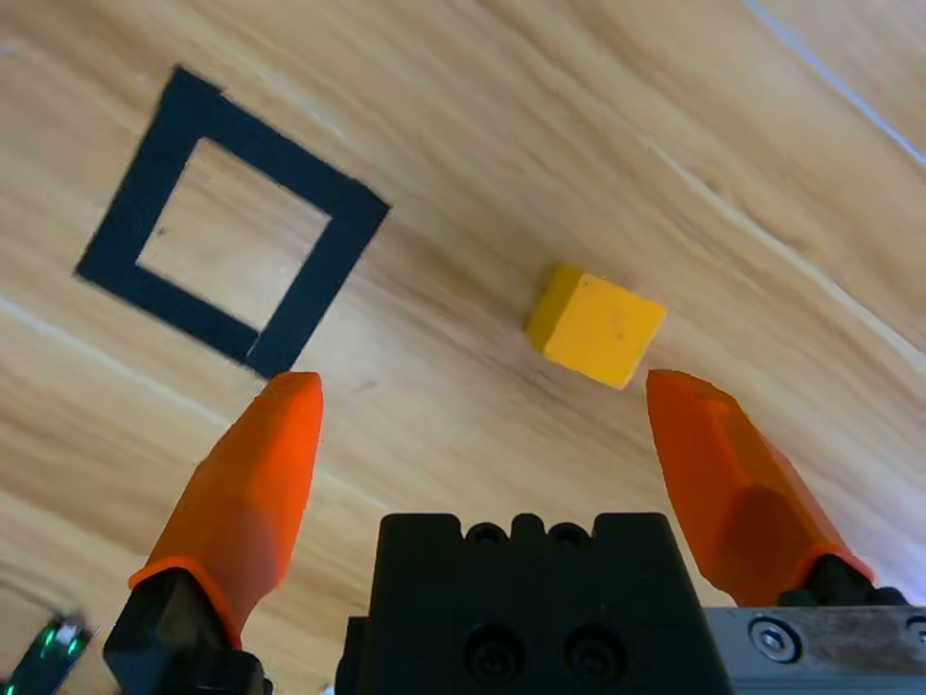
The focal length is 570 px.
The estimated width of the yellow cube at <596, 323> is 5.3cm.
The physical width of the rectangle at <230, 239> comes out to 10.1cm.
